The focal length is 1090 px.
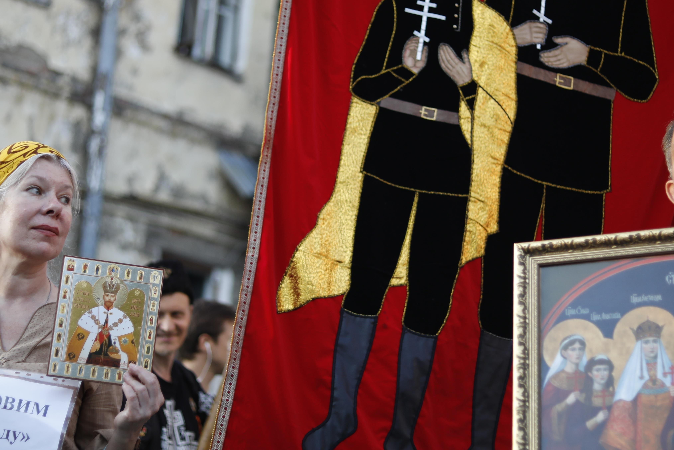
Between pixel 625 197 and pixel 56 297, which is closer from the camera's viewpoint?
pixel 56 297

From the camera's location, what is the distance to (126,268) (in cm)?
268

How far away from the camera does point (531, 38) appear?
383 cm

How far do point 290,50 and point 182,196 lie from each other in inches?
368

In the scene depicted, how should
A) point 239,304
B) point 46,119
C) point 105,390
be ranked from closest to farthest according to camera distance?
point 105,390 → point 239,304 → point 46,119

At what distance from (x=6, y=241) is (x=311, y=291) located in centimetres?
102

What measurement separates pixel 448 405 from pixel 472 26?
4.25 feet

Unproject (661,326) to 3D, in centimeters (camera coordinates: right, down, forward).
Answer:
(66, 21, 222)

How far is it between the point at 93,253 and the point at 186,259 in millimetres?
1445

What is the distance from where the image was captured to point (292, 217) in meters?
3.55

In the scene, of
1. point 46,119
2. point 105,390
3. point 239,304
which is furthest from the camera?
point 46,119

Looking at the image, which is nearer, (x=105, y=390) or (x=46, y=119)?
(x=105, y=390)

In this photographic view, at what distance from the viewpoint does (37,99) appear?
11719 mm

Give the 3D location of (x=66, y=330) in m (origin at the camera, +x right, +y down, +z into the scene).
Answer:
(-0.64, 0.25, 2.61)

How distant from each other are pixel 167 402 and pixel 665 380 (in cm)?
285

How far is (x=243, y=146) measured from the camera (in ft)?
44.1

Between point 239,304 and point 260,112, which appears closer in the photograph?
point 239,304

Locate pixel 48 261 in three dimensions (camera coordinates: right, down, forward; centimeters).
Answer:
(-79, 10, 299)

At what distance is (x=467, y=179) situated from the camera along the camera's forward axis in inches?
145

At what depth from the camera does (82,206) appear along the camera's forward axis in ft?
39.1

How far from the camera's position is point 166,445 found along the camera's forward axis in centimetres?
456

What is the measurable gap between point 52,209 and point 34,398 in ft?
1.65

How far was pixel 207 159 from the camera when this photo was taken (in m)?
13.1
